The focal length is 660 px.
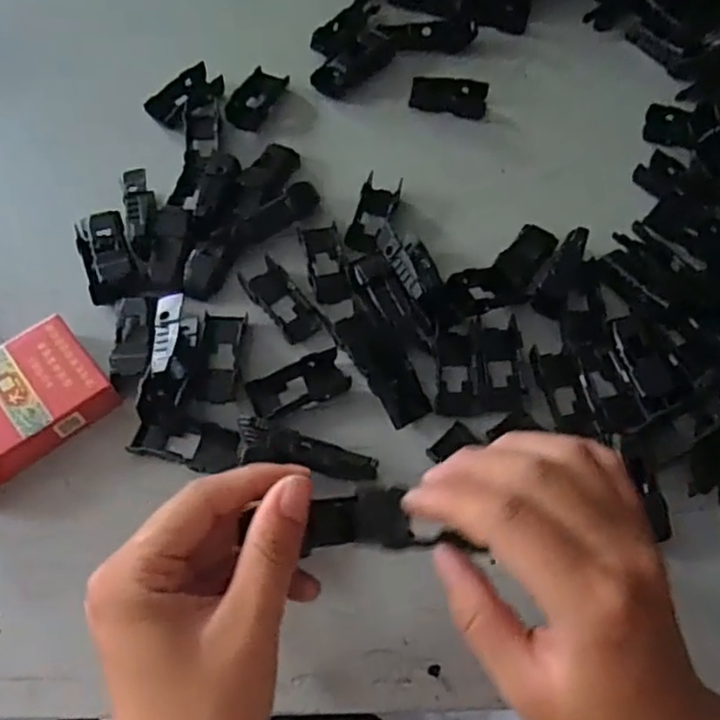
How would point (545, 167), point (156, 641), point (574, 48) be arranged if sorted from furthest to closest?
point (574, 48) → point (545, 167) → point (156, 641)

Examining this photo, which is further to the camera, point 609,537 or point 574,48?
point 574,48

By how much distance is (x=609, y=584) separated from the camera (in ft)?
0.660

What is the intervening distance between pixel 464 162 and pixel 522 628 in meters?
0.311

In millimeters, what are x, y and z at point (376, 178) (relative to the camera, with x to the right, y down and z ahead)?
(11, -117, 429)

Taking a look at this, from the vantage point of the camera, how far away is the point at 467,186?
1.430 ft

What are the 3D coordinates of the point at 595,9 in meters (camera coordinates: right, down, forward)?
(0.186, -0.277, 0.525)

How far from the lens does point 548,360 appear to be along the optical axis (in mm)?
376

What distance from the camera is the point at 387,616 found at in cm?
30.7

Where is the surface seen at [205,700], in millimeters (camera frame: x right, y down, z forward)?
(-47, 103, 200)

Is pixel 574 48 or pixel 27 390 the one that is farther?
pixel 574 48

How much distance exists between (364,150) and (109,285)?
0.185m

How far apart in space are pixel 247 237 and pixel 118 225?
7.8cm

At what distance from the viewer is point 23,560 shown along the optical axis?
0.313 m

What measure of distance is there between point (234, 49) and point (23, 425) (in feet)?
1.025

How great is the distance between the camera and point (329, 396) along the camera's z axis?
35.5 cm

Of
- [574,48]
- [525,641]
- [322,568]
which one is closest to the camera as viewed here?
[525,641]

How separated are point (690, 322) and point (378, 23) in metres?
0.317

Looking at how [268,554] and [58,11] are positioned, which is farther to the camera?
[58,11]

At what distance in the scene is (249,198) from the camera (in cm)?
40.2

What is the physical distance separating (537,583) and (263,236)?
262 millimetres

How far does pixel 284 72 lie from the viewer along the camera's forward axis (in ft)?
1.548

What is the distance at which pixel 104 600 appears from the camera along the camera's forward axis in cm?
20.9
